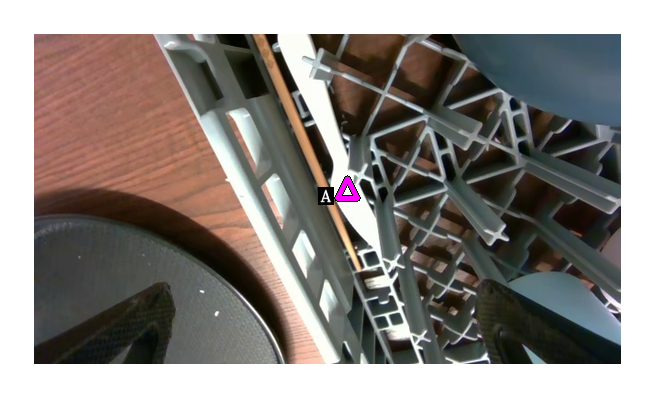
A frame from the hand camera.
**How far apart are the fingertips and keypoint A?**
About 0.126 m

